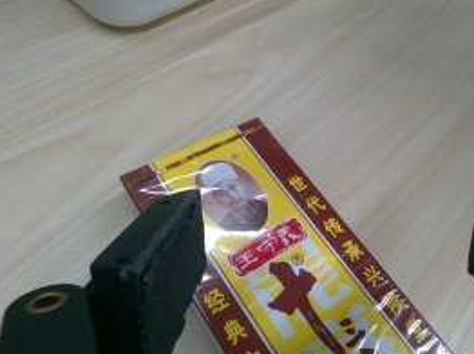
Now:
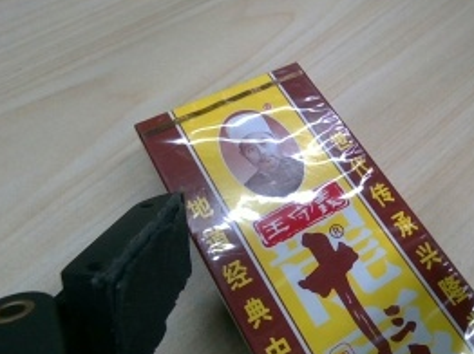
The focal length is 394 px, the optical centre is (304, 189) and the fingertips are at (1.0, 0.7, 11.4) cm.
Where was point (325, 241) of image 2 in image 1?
[288, 268]
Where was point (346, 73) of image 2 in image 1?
[300, 122]
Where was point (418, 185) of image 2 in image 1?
[365, 217]
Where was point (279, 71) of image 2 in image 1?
[243, 125]
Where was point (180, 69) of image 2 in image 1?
[153, 123]
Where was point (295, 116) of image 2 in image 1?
[258, 164]
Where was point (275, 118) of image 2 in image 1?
[242, 166]
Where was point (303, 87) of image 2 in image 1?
[263, 139]
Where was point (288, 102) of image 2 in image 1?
[252, 151]
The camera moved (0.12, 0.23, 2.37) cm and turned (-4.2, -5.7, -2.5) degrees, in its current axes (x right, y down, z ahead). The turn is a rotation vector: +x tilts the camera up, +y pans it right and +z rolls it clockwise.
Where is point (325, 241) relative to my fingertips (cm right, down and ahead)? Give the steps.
In image 1: (288, 268)
Lens distortion: small
With the camera's turn undone = (288, 268) rotated by (4.2, 5.7, 2.5) degrees = (324, 238)
Disparity in y = 238 − 241 = -3 px, too small to triangulate
Depth by eye ≈ 10.8 cm
Right of the camera = (x − centre x) × depth ÷ focal length = (325 − 304) × 10.8 ÷ 394 = 0.6 cm
Down from the camera = (y − centre y) × depth ÷ focal length = (241 − 189) × 10.8 ÷ 394 = 1.4 cm
Offset = (right, down, depth) − fingertips = (0.6, 1.4, 10.8) − (1.0, 0.7, 11.4) = (-0.4, 0.7, -0.6) cm
Would closing now pinch that exact spot? yes
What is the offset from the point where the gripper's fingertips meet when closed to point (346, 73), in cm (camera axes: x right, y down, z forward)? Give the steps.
In image 1: (300, 122)
Lens distortion: small
With the camera's turn undone = (300, 122) rotated by (4.2, 5.7, 2.5) degrees = (343, 92)
Disparity in y = 92 − 73 = 19 px
Pixels from centre = 92 − 189 = -97 px
Depth = (focal length × move down − pixels from centre × move ahead) ÷ disparity = (394 × 0.23 − (-97) × 2.37) ÷ 19 = (90.62 − (-229.89)) ÷ 19 = 320.51 ÷ 19 = 16.9 cm
Right of the camera = (x − centre x) × depth ÷ focal length = (346 − 304) × 16.9 ÷ 394 = 1.8 cm
Down from the camera = (y − centre y) × depth ÷ focal length = (73 − 189) × 16.9 ÷ 394 = -5.0 cm
Offset = (right, down, depth) − fingertips = (1.8, -5.0, 16.9) − (1.0, 0.7, 11.4) = (0.8, -5.7, 5.5) cm
Would closing now pinch that exact spot? no
